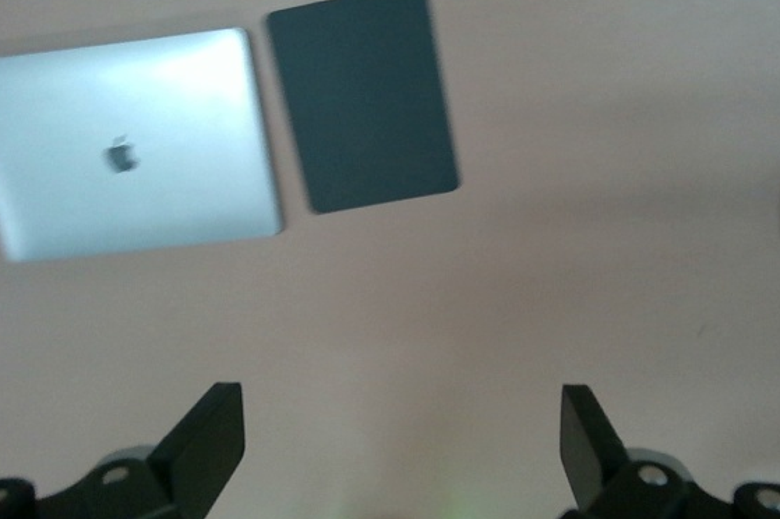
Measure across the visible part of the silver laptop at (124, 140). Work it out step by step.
Real span ~ 21.2 cm
Edge pixels: (112, 43), (138, 248)
Span in the image = sqrt((138 - 112)**2 + (248 - 43)**2) = 207 px
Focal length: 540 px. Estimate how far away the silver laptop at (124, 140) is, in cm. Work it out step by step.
Distance = focal length * real span / span in the image = 540 * 21.2 / 207 = 55.3 cm
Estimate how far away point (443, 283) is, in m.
0.593
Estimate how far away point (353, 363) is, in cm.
61.8
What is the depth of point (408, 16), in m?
0.523
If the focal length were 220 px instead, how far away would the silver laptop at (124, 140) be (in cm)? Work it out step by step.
Distance = focal length * real span / span in the image = 220 * 21.2 / 207 = 22.5 cm
